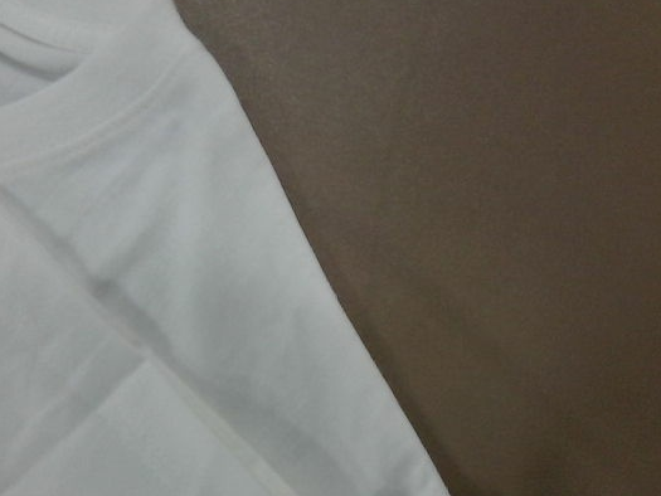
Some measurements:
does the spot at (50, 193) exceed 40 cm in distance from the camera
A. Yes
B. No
B. No
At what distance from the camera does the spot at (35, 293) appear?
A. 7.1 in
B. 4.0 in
A. 7.1 in
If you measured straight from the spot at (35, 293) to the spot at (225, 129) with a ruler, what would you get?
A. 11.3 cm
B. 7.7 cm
B. 7.7 cm
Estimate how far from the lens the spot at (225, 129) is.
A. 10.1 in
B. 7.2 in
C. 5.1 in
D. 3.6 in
B. 7.2 in
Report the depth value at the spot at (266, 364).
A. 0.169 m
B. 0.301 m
A. 0.169 m
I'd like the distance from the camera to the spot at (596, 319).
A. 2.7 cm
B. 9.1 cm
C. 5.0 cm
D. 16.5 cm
D. 16.5 cm
